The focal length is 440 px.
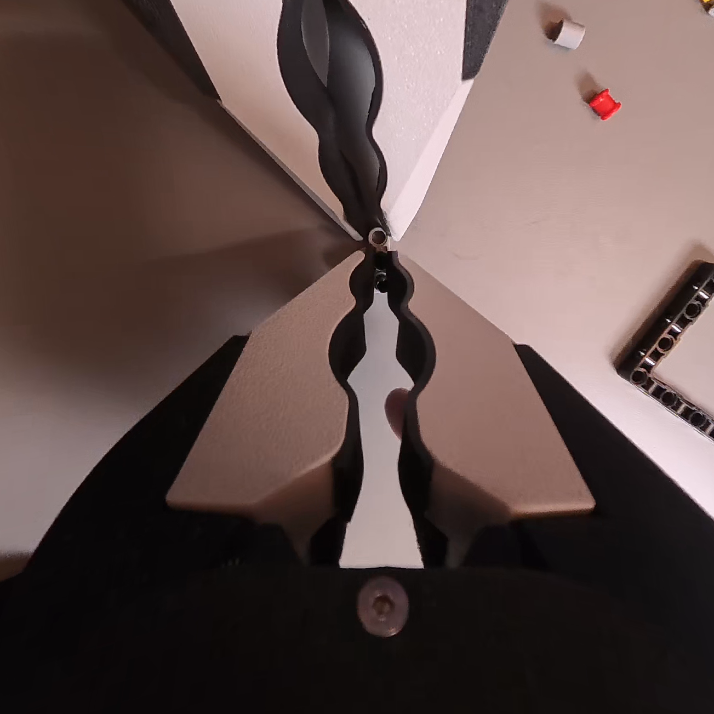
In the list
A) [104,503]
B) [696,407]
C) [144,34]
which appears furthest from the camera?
[696,407]

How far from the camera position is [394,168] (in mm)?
113

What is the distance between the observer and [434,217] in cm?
15.5

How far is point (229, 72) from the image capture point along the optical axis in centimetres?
9.7

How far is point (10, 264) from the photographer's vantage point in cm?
16.1

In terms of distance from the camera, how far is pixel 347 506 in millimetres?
81

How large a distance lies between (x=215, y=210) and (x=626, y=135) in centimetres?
15.1

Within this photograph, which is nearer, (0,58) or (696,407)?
(0,58)

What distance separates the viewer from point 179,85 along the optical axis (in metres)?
0.141

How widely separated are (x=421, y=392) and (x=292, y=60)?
85mm

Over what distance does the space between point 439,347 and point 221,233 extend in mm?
101

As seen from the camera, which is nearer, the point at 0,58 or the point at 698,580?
the point at 698,580

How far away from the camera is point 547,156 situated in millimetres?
147

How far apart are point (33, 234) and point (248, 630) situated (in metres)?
0.163

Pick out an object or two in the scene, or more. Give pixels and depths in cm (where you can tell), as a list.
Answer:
- red bush (604, 103): 13.5 cm
- grey tube (567, 33): 12.8 cm
- small black pin (379, 278)

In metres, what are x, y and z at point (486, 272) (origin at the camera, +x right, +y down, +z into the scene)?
(0.050, -0.034, 0.161)

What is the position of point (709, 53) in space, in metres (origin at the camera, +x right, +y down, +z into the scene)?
(0.126, -0.108, 0.134)

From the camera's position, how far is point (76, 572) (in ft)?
0.207
